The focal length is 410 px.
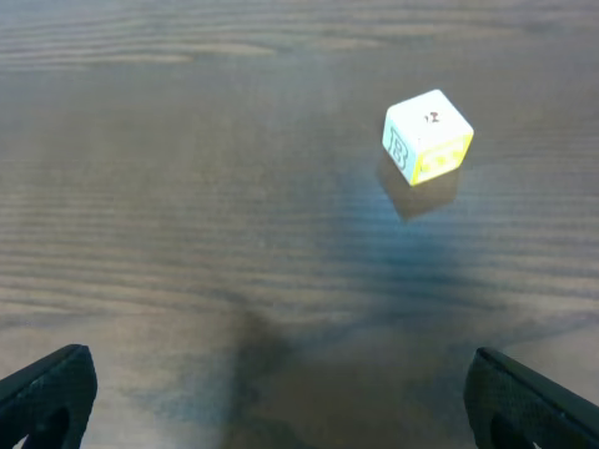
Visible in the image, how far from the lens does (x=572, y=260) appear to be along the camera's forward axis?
191 millimetres

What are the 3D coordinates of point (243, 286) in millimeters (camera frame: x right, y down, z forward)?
(-27, 30, 197)

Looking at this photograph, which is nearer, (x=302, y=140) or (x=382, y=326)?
(x=382, y=326)

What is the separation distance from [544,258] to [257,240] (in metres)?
0.14

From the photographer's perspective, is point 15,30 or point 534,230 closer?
point 534,230

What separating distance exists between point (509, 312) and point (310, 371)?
0.299 feet

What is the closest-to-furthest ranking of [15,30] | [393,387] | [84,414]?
[84,414]
[393,387]
[15,30]

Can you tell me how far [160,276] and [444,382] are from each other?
5.52 inches

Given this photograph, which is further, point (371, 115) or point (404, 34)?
point (404, 34)

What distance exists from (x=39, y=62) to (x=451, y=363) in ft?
1.12

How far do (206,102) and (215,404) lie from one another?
0.593 feet

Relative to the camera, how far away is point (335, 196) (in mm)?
217

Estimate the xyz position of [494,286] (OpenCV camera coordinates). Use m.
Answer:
(0.088, 0.028, 0.188)

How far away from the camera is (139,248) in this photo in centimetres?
21.1

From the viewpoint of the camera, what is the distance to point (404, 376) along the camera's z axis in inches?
6.77

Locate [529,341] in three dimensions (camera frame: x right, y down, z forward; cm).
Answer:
(9.7, 4.9, 17.5)

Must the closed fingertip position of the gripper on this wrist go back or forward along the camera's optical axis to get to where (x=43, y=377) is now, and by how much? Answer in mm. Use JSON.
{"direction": "back", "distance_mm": 20}

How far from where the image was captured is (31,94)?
0.914 ft

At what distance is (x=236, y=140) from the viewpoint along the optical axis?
242mm

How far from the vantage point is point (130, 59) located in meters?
0.29

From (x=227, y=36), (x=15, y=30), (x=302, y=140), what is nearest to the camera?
(x=302, y=140)

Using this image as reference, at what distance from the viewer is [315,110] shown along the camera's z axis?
24.8 centimetres

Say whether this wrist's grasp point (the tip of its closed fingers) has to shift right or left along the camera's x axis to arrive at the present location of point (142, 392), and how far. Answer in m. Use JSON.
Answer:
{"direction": "left", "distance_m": 0.063}

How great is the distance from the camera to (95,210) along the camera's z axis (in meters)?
0.23

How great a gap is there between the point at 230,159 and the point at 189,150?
0.03 m

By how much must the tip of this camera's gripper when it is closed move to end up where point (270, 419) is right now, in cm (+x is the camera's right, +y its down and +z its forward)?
(-0.6, 4.7, 7.2)

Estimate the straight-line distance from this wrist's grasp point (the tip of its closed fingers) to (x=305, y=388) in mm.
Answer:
86
